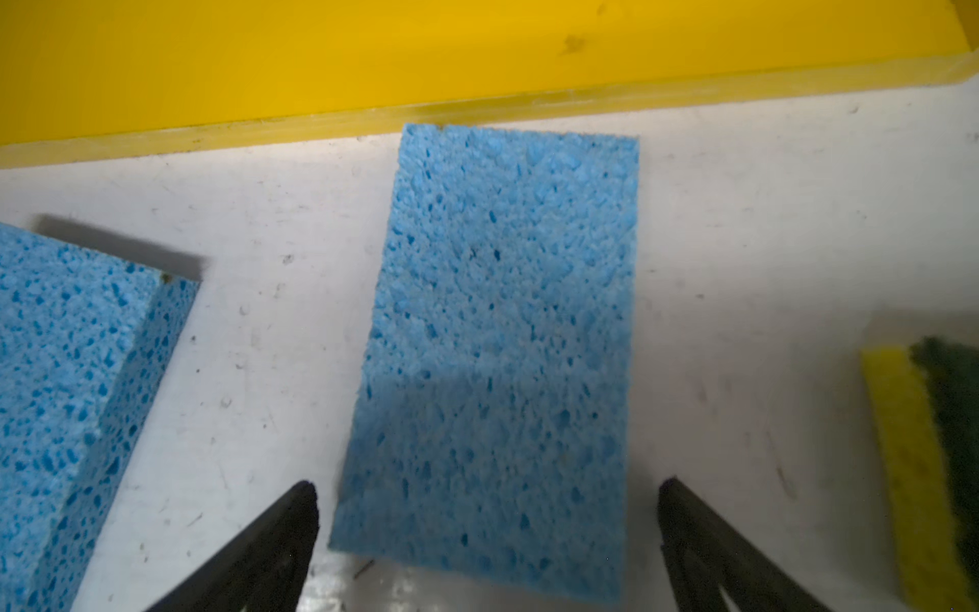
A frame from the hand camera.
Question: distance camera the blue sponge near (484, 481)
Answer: 9.1 cm.

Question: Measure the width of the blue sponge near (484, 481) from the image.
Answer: 7.3 cm.

